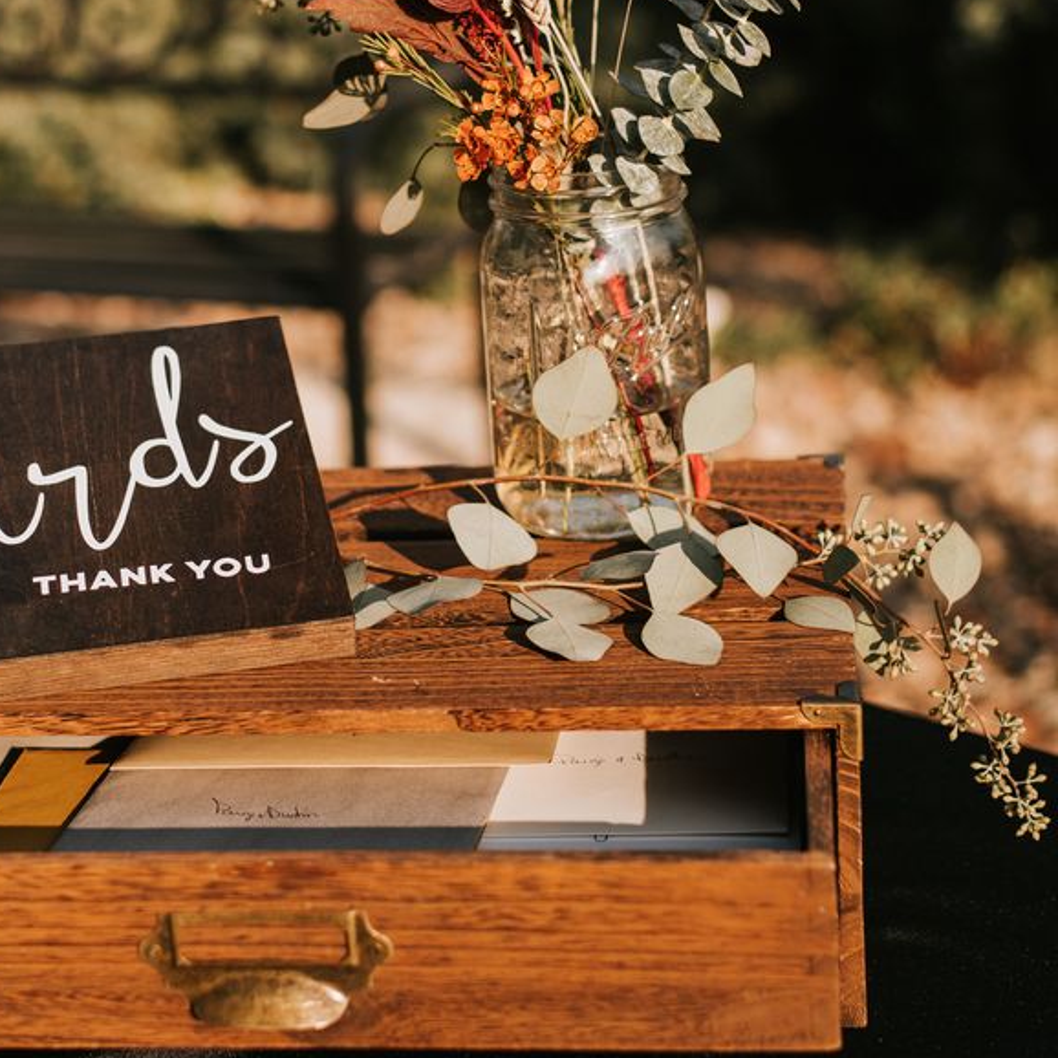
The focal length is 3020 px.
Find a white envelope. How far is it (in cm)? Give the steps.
Position in the image: (577, 784)
Edge pixels: (491, 813), (645, 764)
Span in the image = sqrt((645 - 491)**2 + (813 - 764)**2) = 162 px
True span ~ 6.5 cm
Distance from the camera = focal length * true span / span in the image = 3020 * 6.5 / 162 = 121.2 cm
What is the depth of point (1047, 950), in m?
1.217
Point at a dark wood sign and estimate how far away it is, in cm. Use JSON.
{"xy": [79, 515], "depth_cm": 123.8}
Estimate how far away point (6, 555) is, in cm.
123.2
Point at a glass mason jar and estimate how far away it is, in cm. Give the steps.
Position in the image: (606, 308)
Edge pixels: (582, 537), (593, 178)
Span in the image = sqrt((593 - 582)**2 + (537 - 178)**2) = 359 px
True span ~ 15.7 cm
Distance from the camera = focal length * true span / span in the image = 3020 * 15.7 / 359 = 132.1 cm
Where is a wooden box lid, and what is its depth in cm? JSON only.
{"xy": [447, 650], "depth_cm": 124.8}
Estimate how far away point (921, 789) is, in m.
1.361
